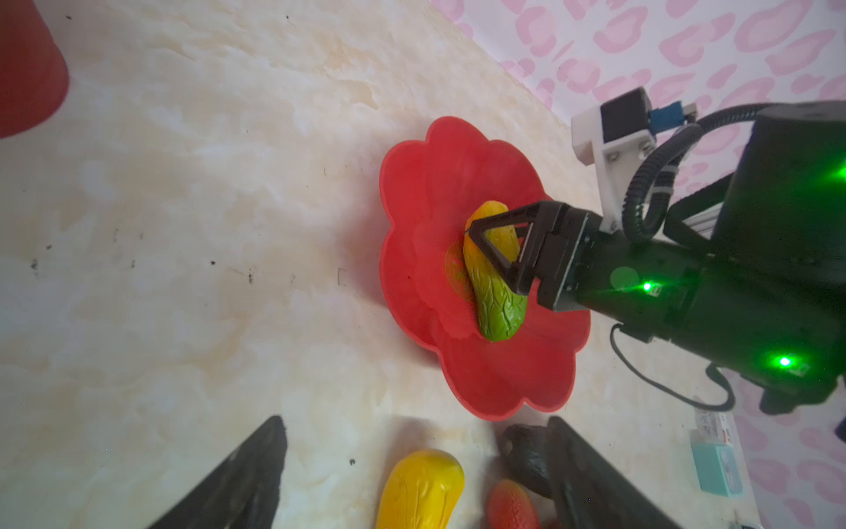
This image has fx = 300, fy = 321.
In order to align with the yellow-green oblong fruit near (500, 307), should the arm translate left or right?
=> I'm going with right.
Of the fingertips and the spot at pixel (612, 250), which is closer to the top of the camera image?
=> The spot at pixel (612, 250) is closer to the top edge than the fingertips.
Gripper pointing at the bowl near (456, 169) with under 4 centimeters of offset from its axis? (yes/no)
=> No
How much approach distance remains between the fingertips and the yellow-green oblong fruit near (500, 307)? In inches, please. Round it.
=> The yellow-green oblong fruit near (500, 307) is 6 inches ahead.
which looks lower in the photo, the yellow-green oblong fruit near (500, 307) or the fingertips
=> The fingertips are lower in the photo.
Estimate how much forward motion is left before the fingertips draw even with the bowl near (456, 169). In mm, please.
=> Approx. 246 millimeters.
